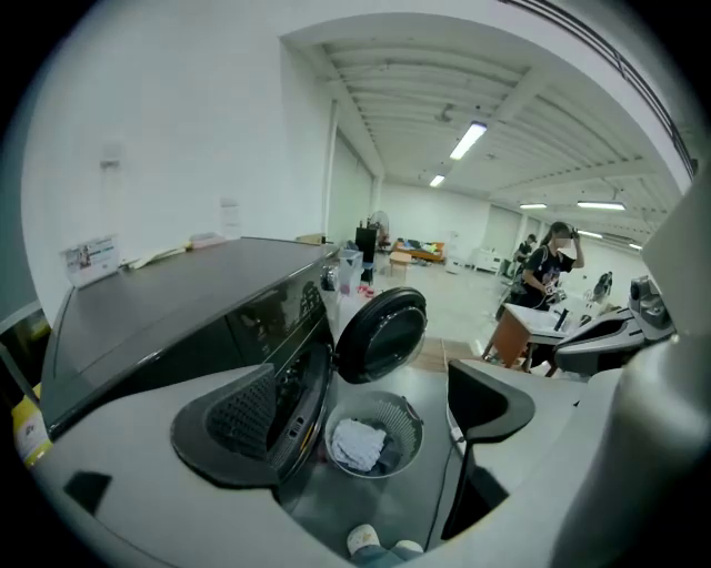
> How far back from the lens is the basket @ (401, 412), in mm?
Roughly 602mm from the viewpoint.
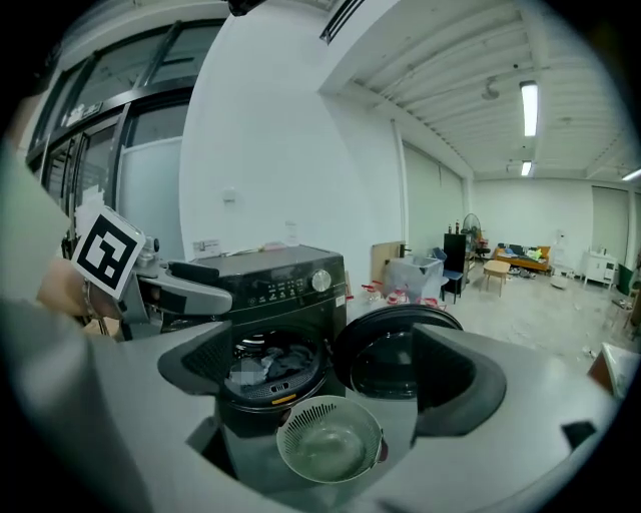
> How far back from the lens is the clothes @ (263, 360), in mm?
Roughly 594mm from the viewpoint.
